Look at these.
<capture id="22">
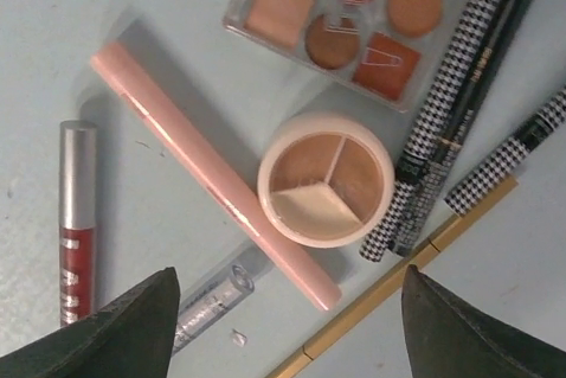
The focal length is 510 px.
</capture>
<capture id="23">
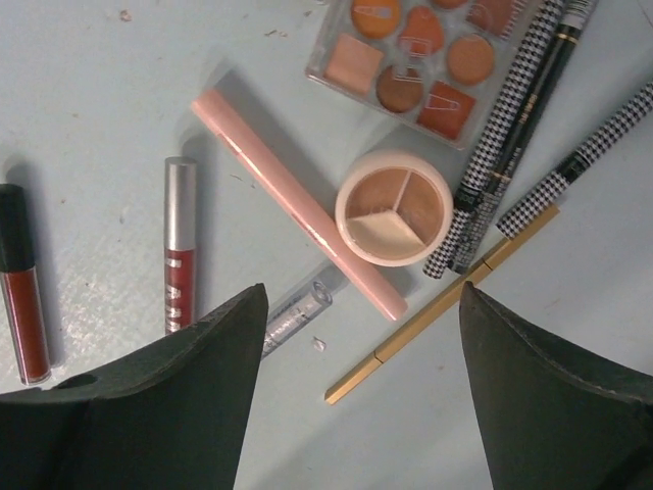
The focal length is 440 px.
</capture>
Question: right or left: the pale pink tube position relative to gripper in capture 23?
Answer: left

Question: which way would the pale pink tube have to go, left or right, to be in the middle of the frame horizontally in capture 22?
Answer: right

